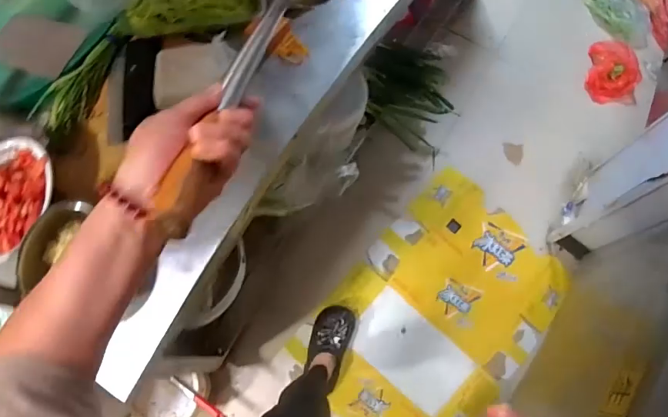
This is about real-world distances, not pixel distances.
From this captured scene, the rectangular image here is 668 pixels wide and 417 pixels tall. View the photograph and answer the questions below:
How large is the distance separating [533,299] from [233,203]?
1.208m

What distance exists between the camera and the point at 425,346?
1.429 metres

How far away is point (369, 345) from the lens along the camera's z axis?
1.428 metres

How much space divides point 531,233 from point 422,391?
2.295 ft

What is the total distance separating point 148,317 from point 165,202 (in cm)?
43.1

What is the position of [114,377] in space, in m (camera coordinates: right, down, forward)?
(-0.327, 0.239, 0.616)

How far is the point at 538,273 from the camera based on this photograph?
5.115 ft

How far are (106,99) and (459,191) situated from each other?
4.029 feet

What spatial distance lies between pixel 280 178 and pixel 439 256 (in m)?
0.734

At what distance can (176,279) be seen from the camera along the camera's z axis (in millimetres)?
662

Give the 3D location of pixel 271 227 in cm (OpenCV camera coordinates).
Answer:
(-18.4, 5.6, 140.8)

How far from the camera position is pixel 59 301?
28.3cm

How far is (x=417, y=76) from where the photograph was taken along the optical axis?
1519mm

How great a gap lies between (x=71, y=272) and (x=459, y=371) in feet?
4.400

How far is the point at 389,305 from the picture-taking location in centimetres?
148.4

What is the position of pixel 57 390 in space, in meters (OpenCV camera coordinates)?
(-0.187, 0.114, 0.261)

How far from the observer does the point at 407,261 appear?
1.550m

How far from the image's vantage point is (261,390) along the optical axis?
1.491 metres
